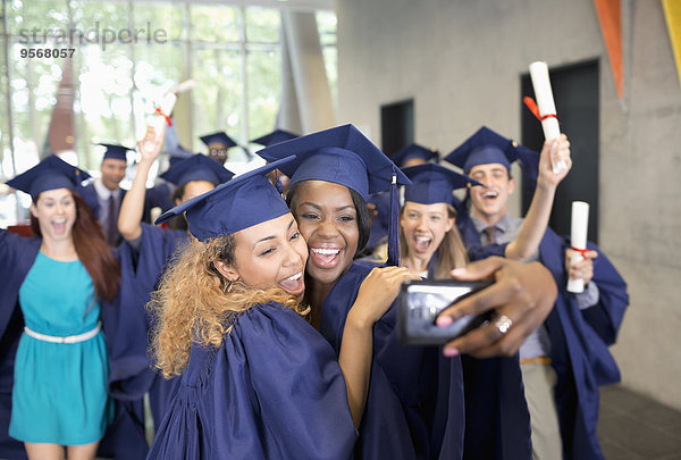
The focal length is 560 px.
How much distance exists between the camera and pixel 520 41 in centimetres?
554

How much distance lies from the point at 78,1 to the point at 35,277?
12.0 meters

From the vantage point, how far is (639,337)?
4.43m

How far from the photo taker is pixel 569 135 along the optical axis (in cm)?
518

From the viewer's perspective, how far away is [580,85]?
497 cm

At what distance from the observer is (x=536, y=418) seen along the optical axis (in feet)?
8.71

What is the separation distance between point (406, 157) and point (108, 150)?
2.84 meters

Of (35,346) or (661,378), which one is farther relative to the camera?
(661,378)

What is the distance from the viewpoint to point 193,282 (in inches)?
60.9

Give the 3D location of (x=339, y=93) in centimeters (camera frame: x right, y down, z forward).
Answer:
(-1, -261, 1066)

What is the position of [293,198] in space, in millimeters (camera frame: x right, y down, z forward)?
(-149, -101, 1760)

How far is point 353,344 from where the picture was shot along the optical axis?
137 centimetres

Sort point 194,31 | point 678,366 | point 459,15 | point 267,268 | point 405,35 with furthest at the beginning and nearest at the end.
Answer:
1. point 194,31
2. point 405,35
3. point 459,15
4. point 678,366
5. point 267,268

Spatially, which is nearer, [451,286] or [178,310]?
[451,286]

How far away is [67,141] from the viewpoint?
13039 millimetres

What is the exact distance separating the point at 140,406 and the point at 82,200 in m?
1.33

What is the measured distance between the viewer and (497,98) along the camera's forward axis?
19.5 ft

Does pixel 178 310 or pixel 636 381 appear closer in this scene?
pixel 178 310

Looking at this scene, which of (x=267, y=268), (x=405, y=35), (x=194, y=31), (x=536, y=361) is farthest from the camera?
(x=194, y=31)

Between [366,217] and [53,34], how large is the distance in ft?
43.1

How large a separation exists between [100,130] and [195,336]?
518 inches

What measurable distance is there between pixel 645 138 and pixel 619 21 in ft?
3.07

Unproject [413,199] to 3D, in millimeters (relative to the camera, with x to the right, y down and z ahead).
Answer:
(384, -161, 2922)
